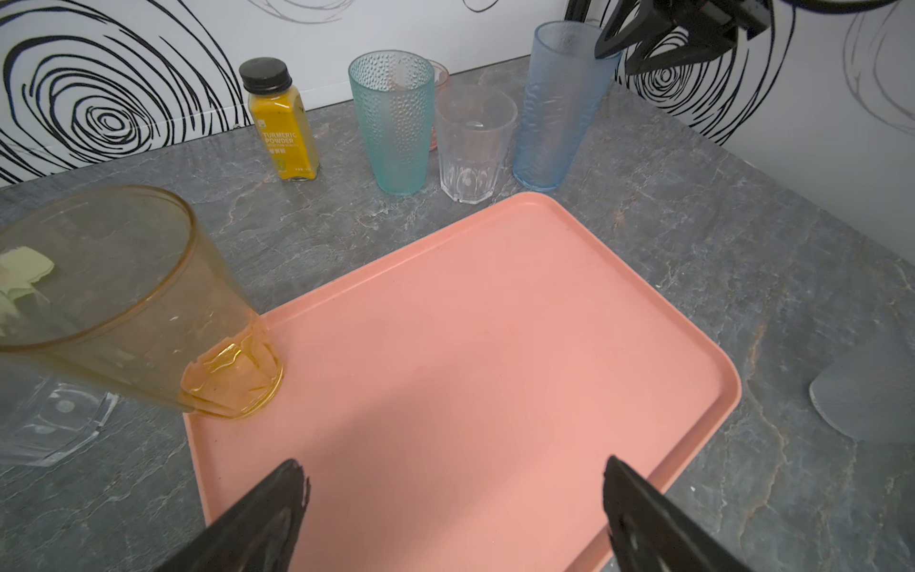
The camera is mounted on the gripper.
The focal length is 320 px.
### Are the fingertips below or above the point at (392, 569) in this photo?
above

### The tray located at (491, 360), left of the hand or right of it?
right

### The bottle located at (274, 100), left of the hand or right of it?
left

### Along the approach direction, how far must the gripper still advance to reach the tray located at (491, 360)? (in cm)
15.5

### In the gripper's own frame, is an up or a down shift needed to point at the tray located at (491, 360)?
down

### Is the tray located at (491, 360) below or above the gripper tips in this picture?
above

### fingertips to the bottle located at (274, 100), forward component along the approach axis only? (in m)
0.292

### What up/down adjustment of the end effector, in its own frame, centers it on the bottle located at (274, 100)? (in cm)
10.3 up

